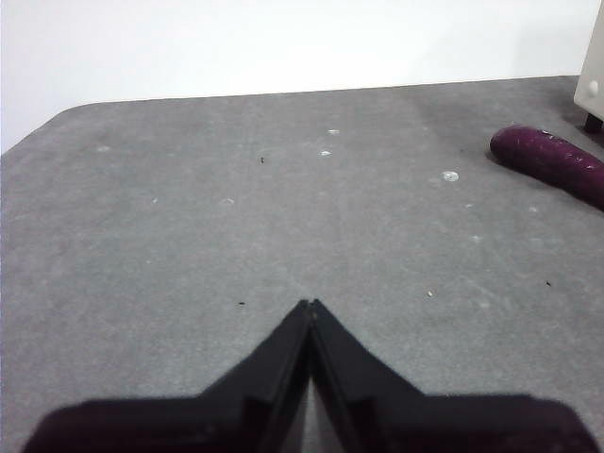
Which one's further back, point [75, 277] or point [241, 373]?
Options: point [241, 373] | point [75, 277]
point [75, 277]
Given point [309, 346] and point [568, 135], return the one farther from the camera.
Options: point [309, 346] | point [568, 135]
point [568, 135]
Pick the farther one: point [589, 427] or point [427, 236].
Options: point [427, 236] | point [589, 427]
point [427, 236]
Give me the depth of point [238, 58].
Options: 0.701 m | 0.191 m | 0.100 m | 0.366 m
0.701 m
